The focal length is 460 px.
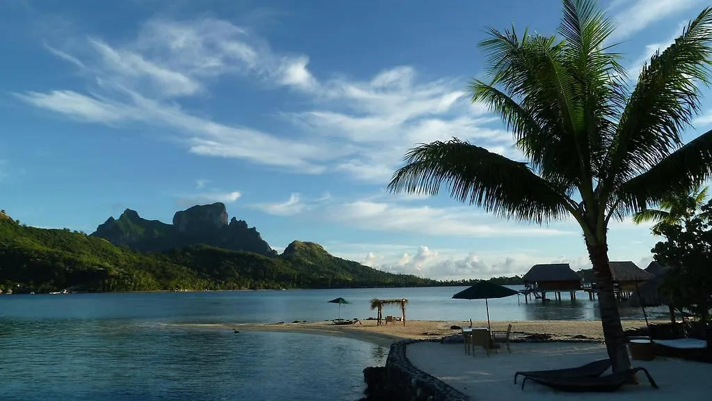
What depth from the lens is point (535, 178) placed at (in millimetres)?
8383

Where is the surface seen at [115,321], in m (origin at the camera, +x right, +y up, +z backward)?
(-22.65, -11.40, -43.50)

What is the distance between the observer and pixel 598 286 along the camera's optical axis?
805cm

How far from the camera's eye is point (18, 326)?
133ft

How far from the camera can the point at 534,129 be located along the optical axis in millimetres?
8375

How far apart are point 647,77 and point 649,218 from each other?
17994 millimetres

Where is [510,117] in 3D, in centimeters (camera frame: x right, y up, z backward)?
(297, 160, -892)

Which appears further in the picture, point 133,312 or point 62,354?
point 133,312

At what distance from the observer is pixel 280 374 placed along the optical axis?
16297 mm

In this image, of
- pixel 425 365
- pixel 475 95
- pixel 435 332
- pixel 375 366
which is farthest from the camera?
pixel 435 332

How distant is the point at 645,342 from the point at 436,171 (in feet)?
21.3

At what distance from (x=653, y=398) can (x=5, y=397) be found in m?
16.5

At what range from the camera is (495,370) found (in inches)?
384

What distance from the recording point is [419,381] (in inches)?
350

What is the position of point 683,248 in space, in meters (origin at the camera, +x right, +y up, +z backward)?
(6.77, -0.99, -9.58)

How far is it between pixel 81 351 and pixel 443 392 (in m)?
22.2

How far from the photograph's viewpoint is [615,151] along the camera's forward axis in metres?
7.99

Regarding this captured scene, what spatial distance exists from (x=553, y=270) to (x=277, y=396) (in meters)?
55.4

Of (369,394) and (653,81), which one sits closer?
(653,81)

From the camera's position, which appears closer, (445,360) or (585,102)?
(585,102)

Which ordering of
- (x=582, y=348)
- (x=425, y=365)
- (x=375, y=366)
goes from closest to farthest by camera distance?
1. (x=425, y=365)
2. (x=582, y=348)
3. (x=375, y=366)

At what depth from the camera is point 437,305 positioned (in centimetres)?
7250

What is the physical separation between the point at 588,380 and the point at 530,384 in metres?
1.04
